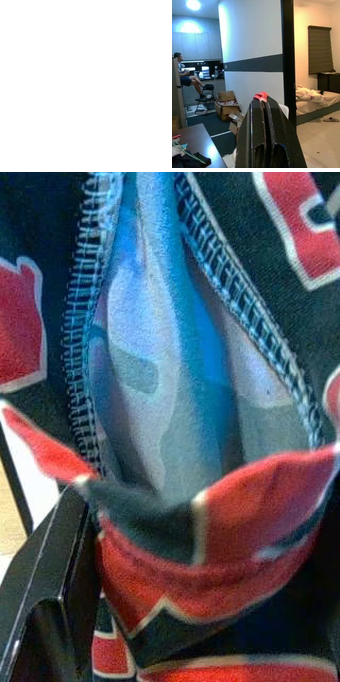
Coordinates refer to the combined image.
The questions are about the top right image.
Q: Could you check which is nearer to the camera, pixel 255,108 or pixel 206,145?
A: pixel 255,108
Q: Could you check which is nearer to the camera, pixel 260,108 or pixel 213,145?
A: pixel 260,108
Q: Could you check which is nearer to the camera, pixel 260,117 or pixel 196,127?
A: pixel 260,117
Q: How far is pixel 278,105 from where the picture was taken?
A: roughly 9.9 cm
